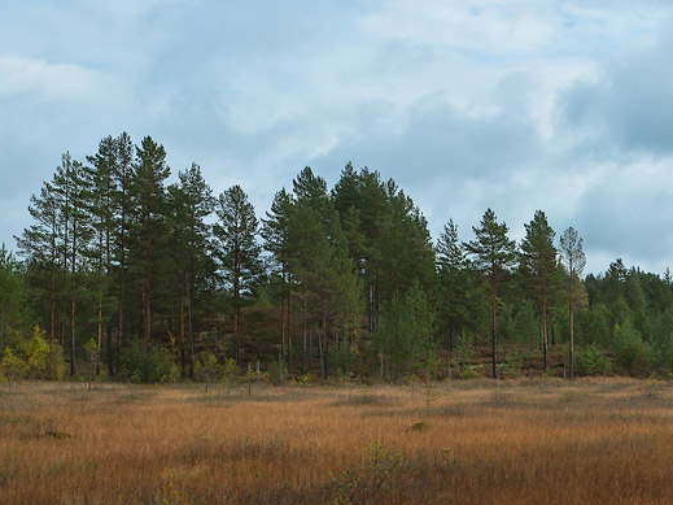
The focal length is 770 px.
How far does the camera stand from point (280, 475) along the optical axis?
41.3 ft

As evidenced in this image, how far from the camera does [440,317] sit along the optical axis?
71.9 metres

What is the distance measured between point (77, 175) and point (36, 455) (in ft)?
184

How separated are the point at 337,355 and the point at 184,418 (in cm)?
3581

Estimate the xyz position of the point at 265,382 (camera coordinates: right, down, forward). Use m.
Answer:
(-3.50, 8.54, 55.20)

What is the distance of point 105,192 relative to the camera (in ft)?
225

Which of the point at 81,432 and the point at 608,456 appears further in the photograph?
the point at 81,432

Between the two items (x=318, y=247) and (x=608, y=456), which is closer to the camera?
(x=608, y=456)

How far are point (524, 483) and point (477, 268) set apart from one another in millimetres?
56016

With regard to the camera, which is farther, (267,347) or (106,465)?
(267,347)

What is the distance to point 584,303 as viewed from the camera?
6162cm

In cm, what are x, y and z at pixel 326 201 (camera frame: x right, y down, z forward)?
(32, -436, 7283)

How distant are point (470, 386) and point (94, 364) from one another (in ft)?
99.1

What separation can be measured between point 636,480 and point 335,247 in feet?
178

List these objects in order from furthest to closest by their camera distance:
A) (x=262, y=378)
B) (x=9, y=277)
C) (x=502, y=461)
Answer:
1. (x=9, y=277)
2. (x=262, y=378)
3. (x=502, y=461)

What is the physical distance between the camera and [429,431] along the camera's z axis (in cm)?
1917

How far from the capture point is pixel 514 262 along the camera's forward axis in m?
62.2

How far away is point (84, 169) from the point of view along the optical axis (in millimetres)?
69736

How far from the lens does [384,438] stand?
17.8 m

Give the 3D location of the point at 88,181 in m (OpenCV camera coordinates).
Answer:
(-16.53, -5.28, 69.28)

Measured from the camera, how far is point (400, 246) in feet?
227

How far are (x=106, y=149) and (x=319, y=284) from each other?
2166cm

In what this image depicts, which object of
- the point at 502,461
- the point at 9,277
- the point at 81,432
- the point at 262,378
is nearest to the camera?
the point at 502,461
